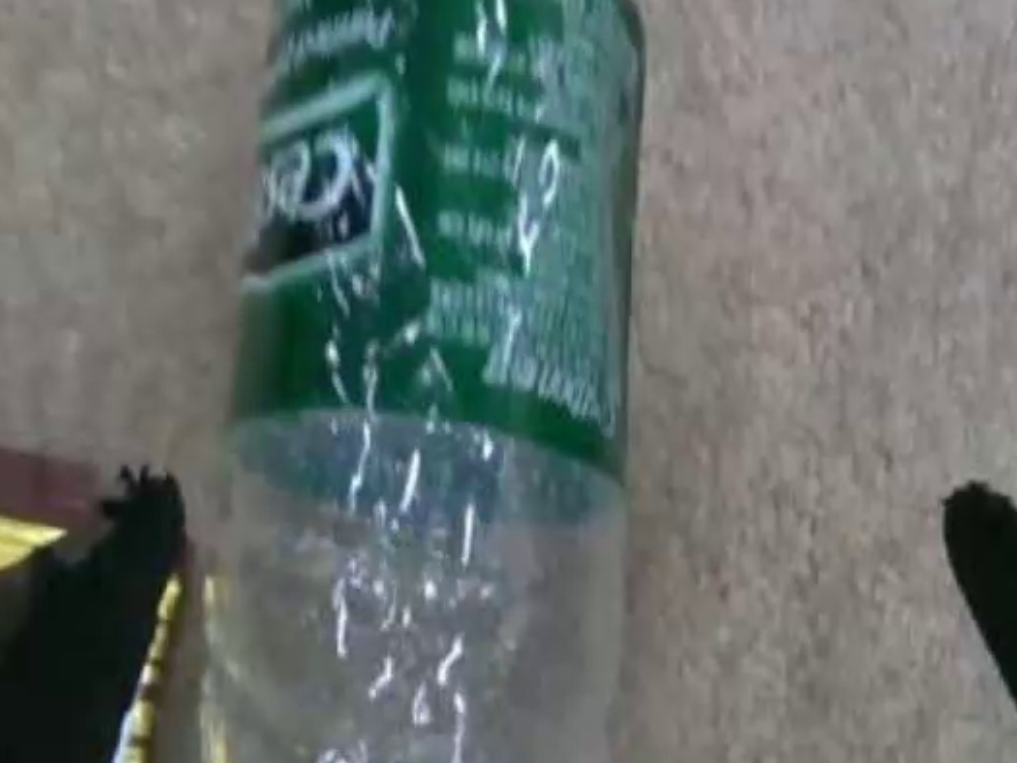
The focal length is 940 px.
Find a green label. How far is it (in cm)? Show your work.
Position in the image: (450, 136)
Endpoints: (261, 156), (634, 199)
Apparent span = sqrt((634 - 261)**2 + (199 - 156)**2) = 375 px
Real span ~ 5.3 cm
Depth = focal length * real span / apparent span = 940 * 5.3 / 375 = 13.3 cm
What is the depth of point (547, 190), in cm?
12.5
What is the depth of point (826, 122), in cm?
20.8
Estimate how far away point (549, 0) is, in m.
0.13
